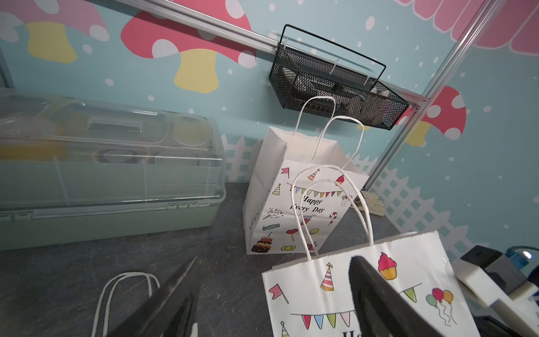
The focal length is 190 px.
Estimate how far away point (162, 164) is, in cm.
35.0
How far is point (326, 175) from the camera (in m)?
0.384
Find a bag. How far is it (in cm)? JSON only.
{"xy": [268, 211], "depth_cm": 40.3}
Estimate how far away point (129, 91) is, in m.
0.451
